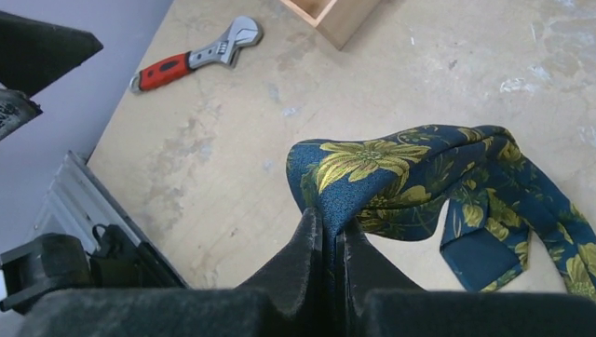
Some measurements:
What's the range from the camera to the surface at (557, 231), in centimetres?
29.1

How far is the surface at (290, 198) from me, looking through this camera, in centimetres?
45.6

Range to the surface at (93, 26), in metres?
0.653

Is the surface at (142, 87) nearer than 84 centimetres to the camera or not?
yes

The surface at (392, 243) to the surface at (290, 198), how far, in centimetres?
13.1

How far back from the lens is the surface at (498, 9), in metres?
0.368

